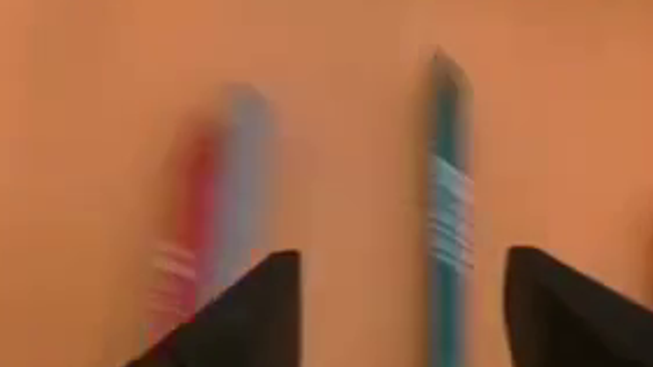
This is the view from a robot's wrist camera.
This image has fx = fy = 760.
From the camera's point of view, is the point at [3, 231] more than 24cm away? No.
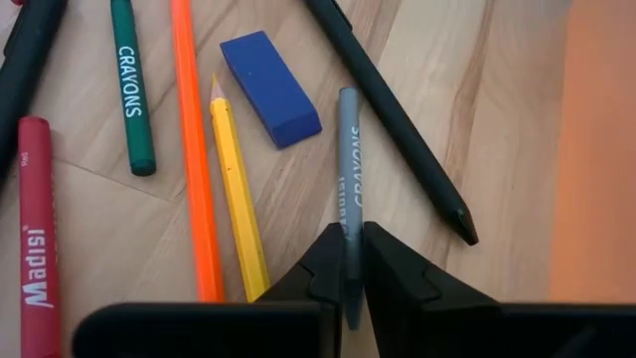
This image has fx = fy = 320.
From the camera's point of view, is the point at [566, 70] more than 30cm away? No.
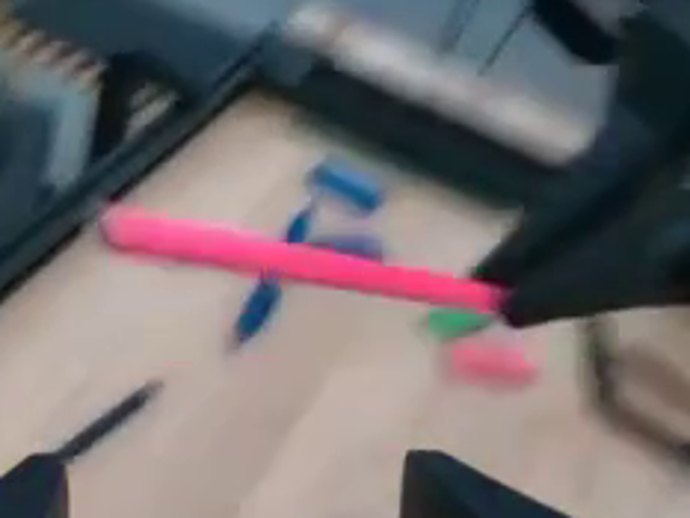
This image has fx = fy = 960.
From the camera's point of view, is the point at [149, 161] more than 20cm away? Yes.
